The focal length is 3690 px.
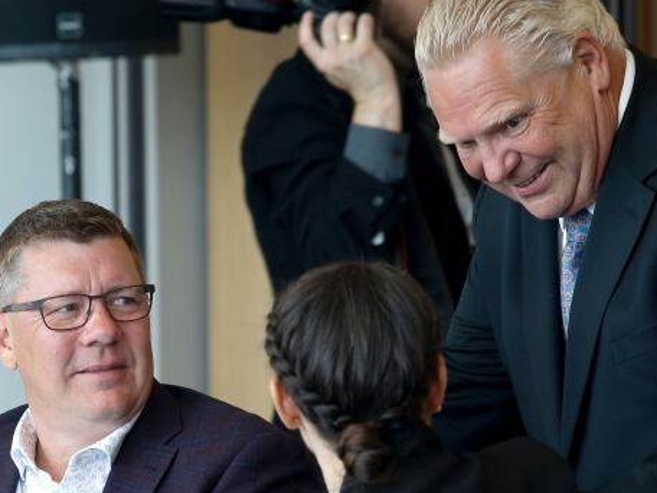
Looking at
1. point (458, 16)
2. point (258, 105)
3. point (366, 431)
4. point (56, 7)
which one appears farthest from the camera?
point (56, 7)

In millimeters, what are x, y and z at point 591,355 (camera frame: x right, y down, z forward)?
(331, 137, 4630)

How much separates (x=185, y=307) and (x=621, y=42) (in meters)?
5.83

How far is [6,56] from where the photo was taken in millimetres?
9202

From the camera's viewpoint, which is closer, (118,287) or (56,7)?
(118,287)

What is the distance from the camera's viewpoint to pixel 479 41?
4.50 meters

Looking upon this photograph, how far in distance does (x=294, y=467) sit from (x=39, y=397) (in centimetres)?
45

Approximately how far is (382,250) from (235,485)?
2.26 m

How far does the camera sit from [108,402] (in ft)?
16.5

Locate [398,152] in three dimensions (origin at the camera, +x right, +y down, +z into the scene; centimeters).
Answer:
(14, -18, 718)

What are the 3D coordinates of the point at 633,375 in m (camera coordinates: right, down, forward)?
(0.38, 0.16, 4.56)

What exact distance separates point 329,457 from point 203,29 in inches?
262

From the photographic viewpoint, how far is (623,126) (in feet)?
15.3

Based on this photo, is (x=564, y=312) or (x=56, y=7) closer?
(x=564, y=312)

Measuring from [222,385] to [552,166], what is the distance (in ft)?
19.3

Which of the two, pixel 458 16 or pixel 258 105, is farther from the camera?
pixel 258 105

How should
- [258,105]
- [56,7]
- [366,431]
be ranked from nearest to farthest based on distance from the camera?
1. [366,431]
2. [258,105]
3. [56,7]

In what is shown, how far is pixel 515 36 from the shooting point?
4.49m

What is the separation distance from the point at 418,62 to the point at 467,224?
3120 millimetres

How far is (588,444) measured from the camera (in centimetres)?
471

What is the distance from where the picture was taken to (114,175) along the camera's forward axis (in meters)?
10.3

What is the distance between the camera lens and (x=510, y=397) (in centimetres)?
520

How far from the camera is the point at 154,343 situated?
1033 cm
